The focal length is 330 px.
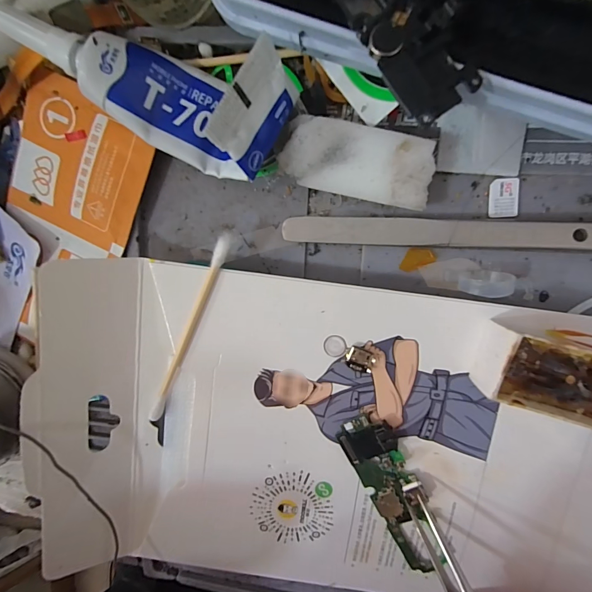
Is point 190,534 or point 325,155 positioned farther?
point 190,534

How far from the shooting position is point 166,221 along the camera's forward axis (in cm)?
12.1

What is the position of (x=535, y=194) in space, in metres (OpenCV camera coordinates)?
(0.080, -0.034, 0.110)

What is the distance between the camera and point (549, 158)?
0.106 metres

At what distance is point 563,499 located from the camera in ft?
0.373

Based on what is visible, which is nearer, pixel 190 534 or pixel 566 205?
pixel 566 205

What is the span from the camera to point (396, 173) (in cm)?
10.0

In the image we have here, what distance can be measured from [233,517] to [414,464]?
0.070 meters

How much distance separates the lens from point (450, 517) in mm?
118

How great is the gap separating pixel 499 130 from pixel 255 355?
4.05 inches

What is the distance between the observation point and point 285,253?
119 mm

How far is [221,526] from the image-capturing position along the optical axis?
0.128 meters

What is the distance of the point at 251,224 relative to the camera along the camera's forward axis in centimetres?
11.8

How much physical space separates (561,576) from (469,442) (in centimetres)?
6.3

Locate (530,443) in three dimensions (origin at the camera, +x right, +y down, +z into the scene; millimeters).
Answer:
(79, 50, 111)

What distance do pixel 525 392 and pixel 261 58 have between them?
11.8cm

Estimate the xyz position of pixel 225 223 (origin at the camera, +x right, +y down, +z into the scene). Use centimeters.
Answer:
(-2.5, -2.6, 11.9)

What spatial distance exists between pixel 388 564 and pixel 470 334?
0.094 metres

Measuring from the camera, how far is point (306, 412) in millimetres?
118

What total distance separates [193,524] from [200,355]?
71 millimetres
